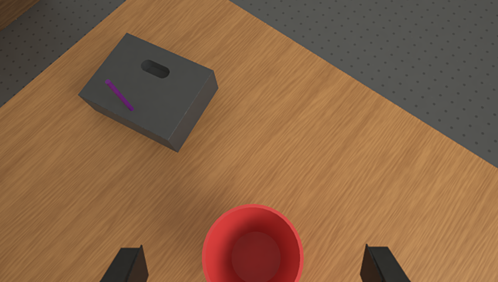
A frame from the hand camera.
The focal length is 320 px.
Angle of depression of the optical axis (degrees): 69
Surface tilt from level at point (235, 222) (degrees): 82
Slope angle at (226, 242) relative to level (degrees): 82
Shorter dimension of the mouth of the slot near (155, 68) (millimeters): 17
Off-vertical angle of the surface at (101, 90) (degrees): 90
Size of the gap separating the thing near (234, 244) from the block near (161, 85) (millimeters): 122
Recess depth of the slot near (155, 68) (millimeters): 16
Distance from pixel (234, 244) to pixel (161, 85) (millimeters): 208
